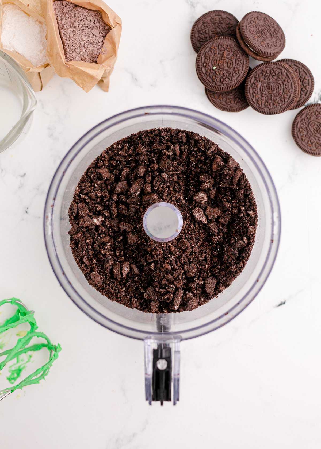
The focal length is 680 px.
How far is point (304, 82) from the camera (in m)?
0.588
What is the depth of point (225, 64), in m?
0.577
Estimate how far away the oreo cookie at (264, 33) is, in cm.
57.5
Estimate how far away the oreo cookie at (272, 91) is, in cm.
58.1
